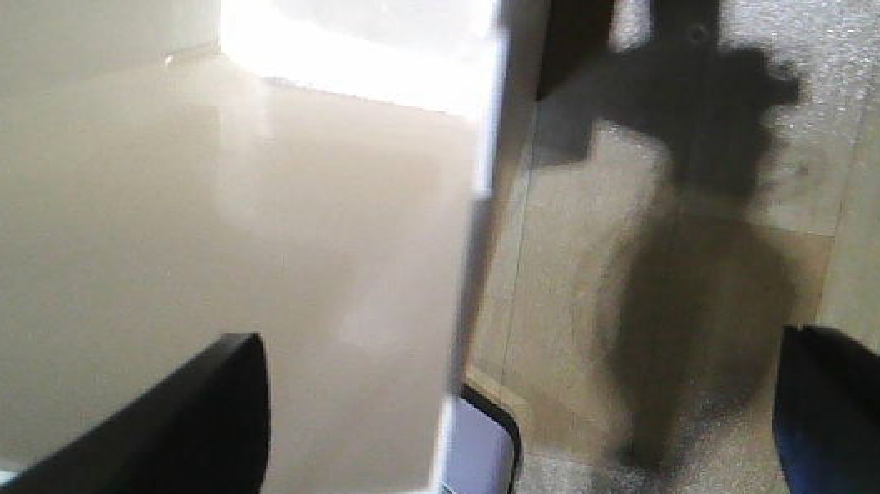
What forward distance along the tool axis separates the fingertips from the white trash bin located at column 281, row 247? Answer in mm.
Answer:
Approx. 242 mm
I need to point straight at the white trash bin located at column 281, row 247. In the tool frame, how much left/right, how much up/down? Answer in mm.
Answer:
Left: 113 mm / down: 90 mm
